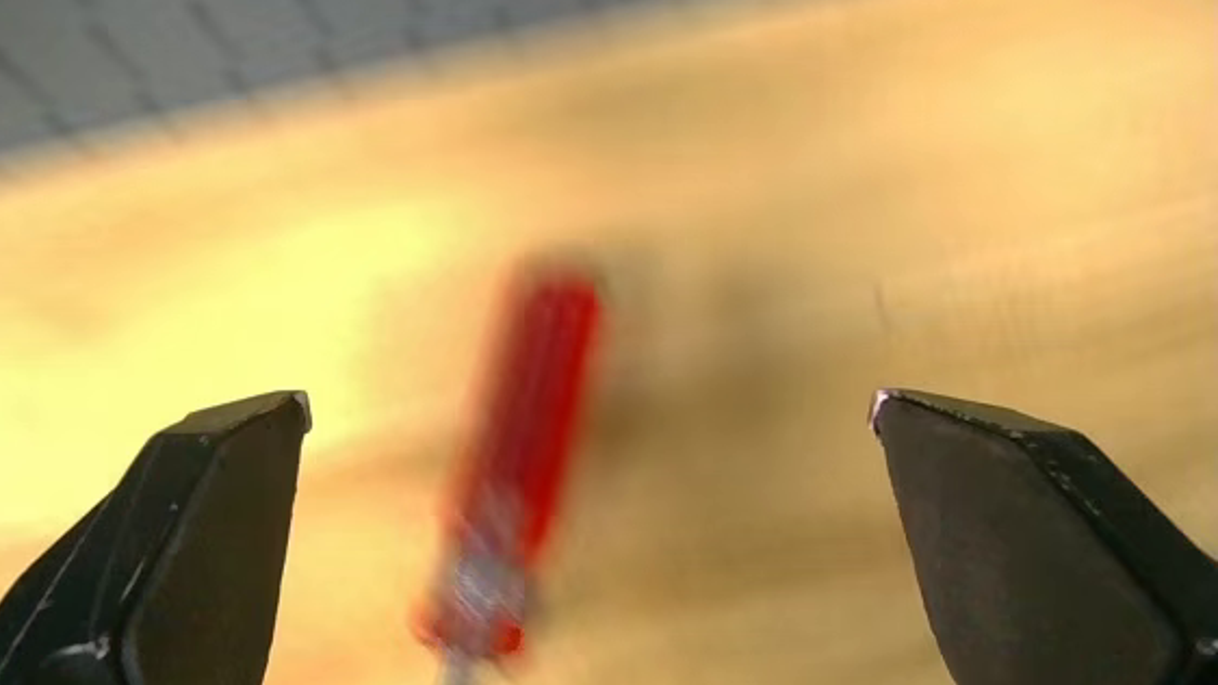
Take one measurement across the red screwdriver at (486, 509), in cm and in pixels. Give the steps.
Real size ≈ 2.2 cm
Opposite edges: (451, 499), (551, 527)
Size in the image = sqrt((551 - 451)^2 + (527 - 499)^2) = 104 px
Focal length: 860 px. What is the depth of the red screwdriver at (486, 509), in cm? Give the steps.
Distance from the camera = focal length * real size / size in the image = 860 * 2.2 / 104 = 18.2 cm
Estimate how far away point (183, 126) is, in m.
0.228
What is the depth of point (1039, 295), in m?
0.191
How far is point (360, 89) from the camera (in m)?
0.226
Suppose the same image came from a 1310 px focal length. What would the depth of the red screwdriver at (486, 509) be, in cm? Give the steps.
Distance from the camera = focal length * real size / size in the image = 1310 * 2.2 / 104 = 27.7 cm
